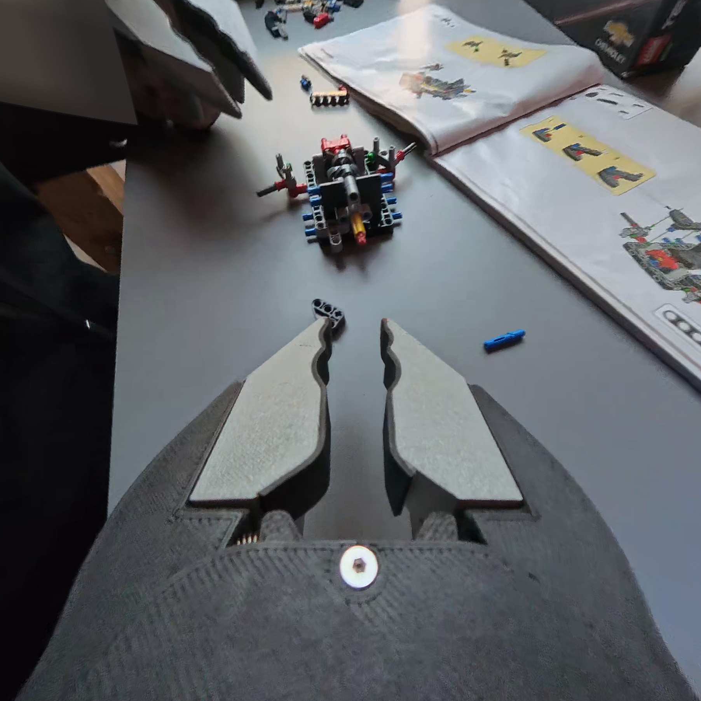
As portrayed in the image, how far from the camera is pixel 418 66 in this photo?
0.328m

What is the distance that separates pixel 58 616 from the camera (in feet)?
0.650

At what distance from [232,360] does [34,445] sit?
0.123 m

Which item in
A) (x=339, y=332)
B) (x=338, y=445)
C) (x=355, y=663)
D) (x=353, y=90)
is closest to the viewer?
(x=355, y=663)

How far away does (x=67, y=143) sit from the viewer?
31.7 centimetres

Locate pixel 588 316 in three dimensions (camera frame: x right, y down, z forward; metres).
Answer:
(0.143, -0.020, 0.184)

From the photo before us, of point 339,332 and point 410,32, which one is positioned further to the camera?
point 410,32

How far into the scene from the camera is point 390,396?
0.305ft

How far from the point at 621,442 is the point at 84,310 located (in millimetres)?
348

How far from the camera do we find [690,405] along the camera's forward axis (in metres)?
0.155

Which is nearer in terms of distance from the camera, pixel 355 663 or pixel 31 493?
pixel 355 663

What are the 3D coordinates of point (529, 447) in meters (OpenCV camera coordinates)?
(0.043, 0.023, 0.074)

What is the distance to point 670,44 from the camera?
274mm

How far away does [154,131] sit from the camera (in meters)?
0.324

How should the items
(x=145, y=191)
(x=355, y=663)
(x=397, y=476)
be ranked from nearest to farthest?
(x=355, y=663)
(x=397, y=476)
(x=145, y=191)

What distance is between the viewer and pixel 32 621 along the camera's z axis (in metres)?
0.185

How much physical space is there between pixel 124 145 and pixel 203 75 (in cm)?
19.6

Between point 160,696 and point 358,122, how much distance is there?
370 mm

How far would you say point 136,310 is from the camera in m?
0.217

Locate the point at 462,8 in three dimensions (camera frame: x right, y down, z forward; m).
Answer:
(0.144, -0.434, 0.396)

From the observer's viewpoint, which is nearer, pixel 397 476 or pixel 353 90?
pixel 397 476

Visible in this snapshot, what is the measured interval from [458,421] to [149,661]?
0.071 meters

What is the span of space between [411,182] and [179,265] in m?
0.191
